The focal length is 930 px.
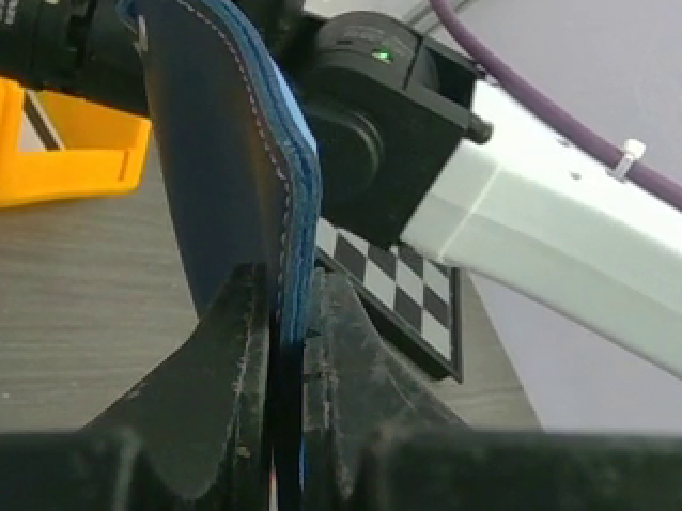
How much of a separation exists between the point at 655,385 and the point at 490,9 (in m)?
0.435

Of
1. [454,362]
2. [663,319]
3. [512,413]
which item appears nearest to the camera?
[663,319]

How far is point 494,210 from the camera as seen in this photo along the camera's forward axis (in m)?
0.317

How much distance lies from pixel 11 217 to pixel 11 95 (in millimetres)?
92

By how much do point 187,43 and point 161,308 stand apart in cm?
46.1

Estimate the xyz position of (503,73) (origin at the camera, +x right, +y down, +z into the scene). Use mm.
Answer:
(61, -69, 347)

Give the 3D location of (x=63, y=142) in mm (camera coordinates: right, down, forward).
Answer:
(-180, -74, 585)

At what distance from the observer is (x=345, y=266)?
2.441 ft

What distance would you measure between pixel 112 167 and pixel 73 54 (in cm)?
24.6

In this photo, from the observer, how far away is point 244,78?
125mm

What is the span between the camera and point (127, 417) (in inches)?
3.48

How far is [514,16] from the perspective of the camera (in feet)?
3.285

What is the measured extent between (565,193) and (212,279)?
192mm

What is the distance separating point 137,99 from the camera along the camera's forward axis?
1.053 ft

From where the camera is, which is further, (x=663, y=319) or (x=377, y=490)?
(x=663, y=319)

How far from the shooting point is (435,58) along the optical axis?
33.3 cm

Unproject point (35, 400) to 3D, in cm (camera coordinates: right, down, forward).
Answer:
(-15.8, 7.4, 47.5)

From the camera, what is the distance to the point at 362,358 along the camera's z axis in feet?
0.345

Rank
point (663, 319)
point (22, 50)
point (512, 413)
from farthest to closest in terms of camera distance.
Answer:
point (512, 413) > point (663, 319) > point (22, 50)

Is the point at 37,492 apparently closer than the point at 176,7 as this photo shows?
Yes

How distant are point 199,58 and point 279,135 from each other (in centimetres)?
2.4

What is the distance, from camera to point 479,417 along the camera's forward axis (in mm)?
831
